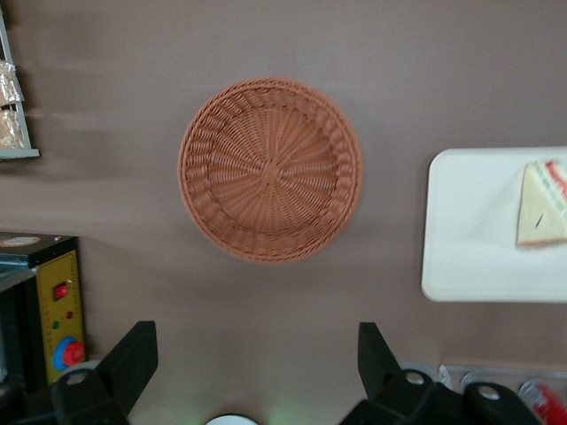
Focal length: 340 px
From the lens, point <190, 405> is about 701 millimeters away.
From the lens, point <29, 154> is about 586 millimeters away.
From the lens, point <525, 248> is about 589 millimeters away.
From the lens, point <340, 266> is about 620 millimeters away.
From the lens, point <101, 227> is about 636 millimeters away.
From the lens, point <156, 112> is about 587 millimeters away.
As the crow flies, point <340, 266> to point <525, 248> is 319 millimeters.
As the crow flies, point <101, 227> to point <190, 405> is 402 millimeters.
